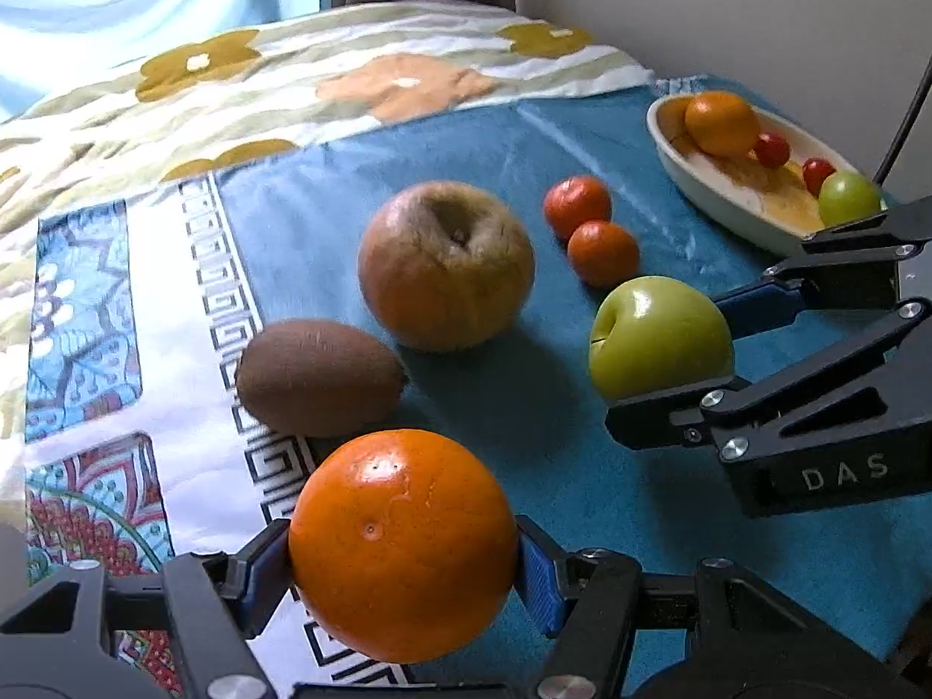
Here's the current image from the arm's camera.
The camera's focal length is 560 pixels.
Question: real length of the kiwi at column 318, row 379? Answer in centimeters. Tell me briefly.
Answer: That's around 6.4 cm.

